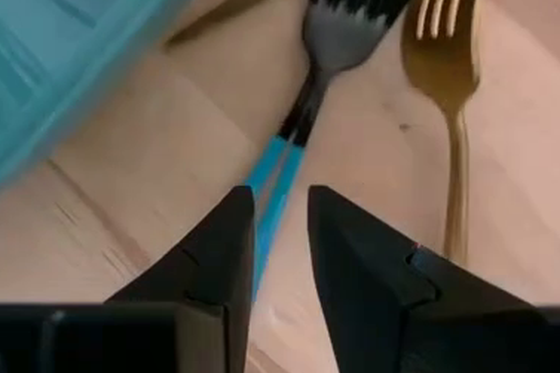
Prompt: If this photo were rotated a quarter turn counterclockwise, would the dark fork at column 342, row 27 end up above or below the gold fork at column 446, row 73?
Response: Below

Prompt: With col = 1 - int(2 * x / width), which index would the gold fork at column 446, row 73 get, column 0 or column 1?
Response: Column 0

